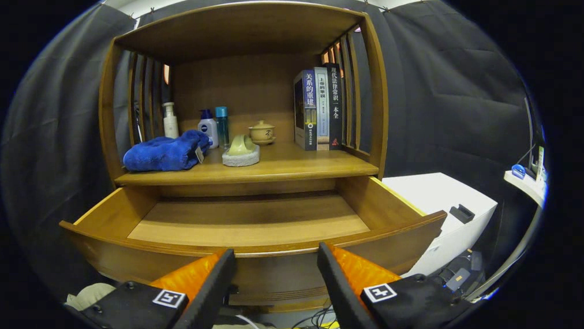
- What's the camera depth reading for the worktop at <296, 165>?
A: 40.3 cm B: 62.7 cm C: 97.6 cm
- A
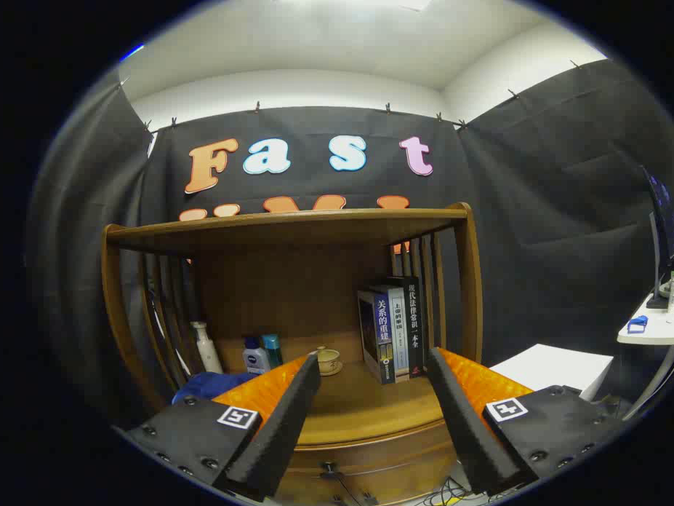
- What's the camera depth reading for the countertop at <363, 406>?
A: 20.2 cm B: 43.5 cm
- B
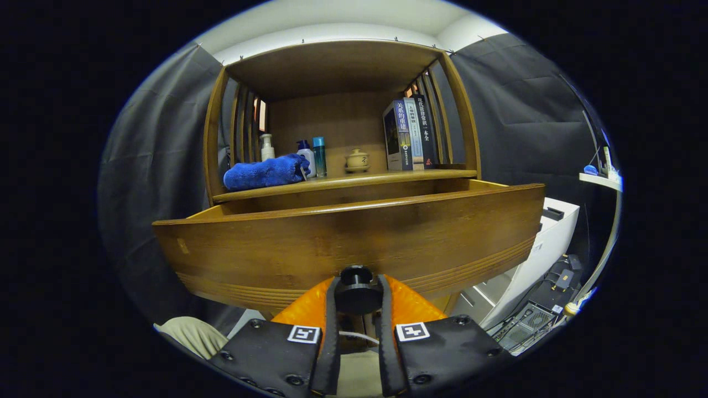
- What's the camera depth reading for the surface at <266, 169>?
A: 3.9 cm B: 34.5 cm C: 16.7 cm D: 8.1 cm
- B
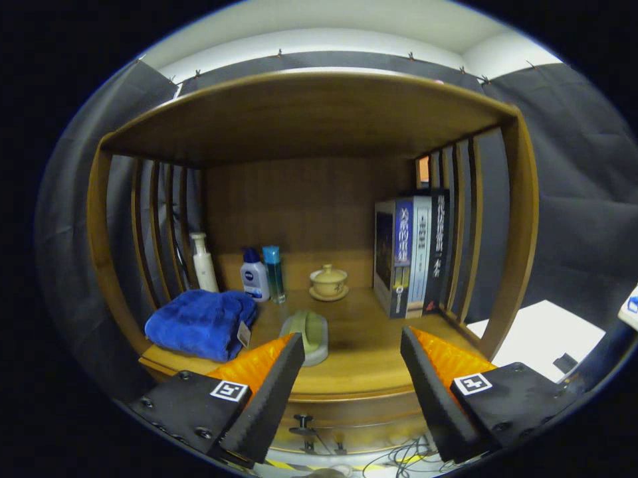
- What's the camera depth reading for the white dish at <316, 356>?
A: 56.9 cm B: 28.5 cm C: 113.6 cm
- B
